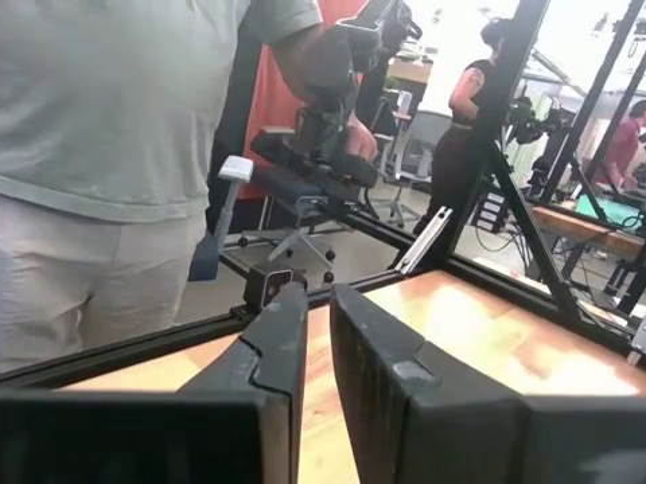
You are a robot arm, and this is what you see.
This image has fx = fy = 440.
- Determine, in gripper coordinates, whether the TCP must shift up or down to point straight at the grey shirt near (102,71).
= up
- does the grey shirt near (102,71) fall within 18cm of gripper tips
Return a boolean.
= false
